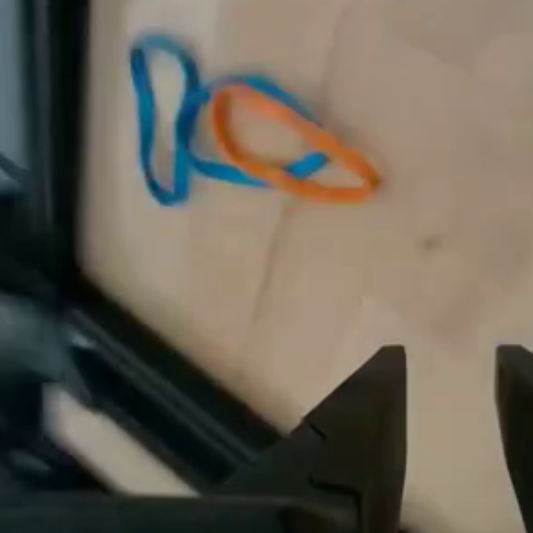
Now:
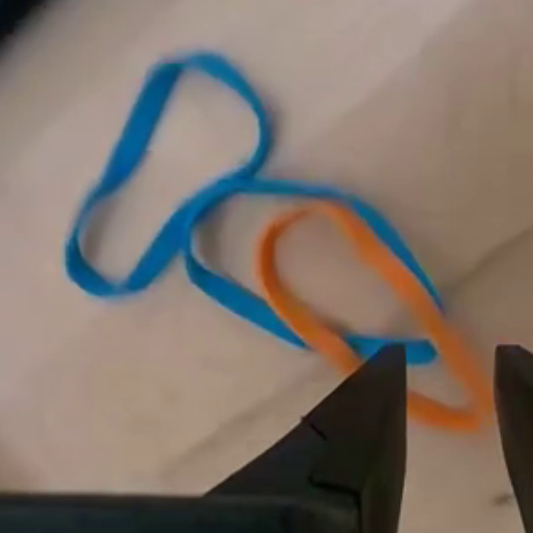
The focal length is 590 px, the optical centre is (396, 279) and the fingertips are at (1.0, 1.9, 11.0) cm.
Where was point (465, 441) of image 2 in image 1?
[354, 209]
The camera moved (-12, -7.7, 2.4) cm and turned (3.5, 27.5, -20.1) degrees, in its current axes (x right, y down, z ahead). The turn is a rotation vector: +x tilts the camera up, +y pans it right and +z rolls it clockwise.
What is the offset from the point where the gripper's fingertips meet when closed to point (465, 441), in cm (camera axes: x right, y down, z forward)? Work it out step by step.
In image 1: (354, 209)
Lens distortion: small
Corrected for the turn = (354, 209) rotated by (-3.5, -27.5, 20.1) degrees = (68, 171)
Disparity in x = 68 - 465 = -397 px
Pixels from centre = 68 - 396 = -328 px
Depth = (focal length * move right - pixels from centre * move ahead) / disparity = (590 * (-12) - (-328) * 2.4) / (-397) = (-7080 - (-787.2)) / (-397) = -6292.8 / (-397) = 15.9 cm
Right of the camera = (x - centre x) * depth / focal length = (465 - 396) * 15.9 / 590 = 1.9 cm
Down from the camera = (y - centre y) * depth / focal length = (441 - 279) * 15.9 / 590 = 4.4 cm
From the fingertips = (right, down, depth) - fingertips = (1.9, 4.4, 15.9) - (1.0, 1.9, 11.0) = (0.9, 2.5, 4.9) cm
Would the fingertips close on that exact spot? no
